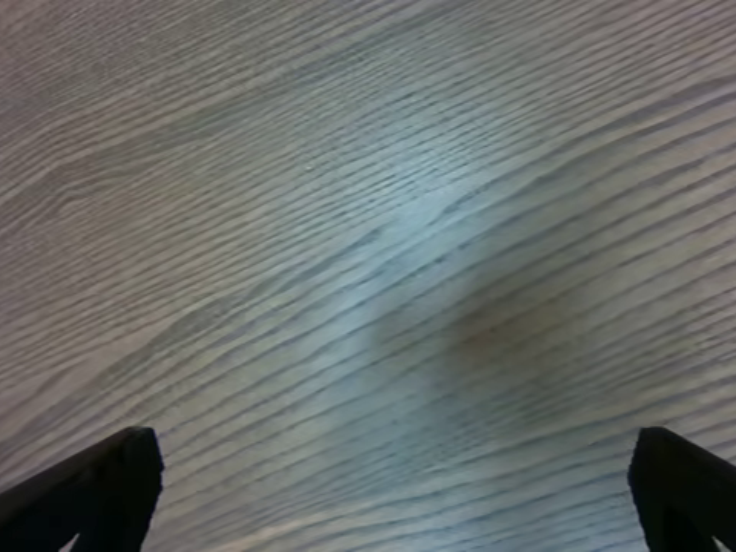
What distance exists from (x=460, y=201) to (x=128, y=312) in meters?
0.186

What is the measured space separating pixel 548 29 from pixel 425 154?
0.081 m

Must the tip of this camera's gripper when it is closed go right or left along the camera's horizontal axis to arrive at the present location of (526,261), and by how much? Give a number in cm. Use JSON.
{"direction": "right", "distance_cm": 7.2}

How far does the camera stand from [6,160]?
0.283 meters

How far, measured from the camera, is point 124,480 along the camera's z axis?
8.6cm

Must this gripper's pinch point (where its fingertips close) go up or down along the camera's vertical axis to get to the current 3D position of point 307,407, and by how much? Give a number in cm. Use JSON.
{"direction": "down", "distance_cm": 3.3}

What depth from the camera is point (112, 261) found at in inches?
10.77

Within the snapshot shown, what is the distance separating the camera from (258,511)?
0.264m

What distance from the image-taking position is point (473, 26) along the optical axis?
0.236m

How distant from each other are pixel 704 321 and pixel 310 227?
192 millimetres

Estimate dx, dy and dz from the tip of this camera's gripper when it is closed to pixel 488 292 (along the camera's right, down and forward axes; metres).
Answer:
(0.055, -0.027, 0.144)

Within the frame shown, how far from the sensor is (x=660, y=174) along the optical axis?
223 millimetres

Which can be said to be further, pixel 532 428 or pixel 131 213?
pixel 131 213

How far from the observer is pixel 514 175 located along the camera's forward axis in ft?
0.771

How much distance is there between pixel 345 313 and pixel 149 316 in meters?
0.108

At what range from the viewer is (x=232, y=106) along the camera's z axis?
25.9 cm

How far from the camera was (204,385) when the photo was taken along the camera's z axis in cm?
26.7

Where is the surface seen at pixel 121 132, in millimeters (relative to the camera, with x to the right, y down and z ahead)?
(-131, -77, 270)

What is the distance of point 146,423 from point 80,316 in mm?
69

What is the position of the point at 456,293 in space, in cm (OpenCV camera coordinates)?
(4.3, 0.9, 24.2)

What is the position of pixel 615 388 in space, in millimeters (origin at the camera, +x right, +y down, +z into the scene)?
(117, 53, 230)

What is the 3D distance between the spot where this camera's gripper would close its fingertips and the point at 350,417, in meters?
0.163

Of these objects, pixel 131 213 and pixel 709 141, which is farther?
pixel 131 213

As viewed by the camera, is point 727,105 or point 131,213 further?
point 131,213

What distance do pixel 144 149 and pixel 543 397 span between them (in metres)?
0.241
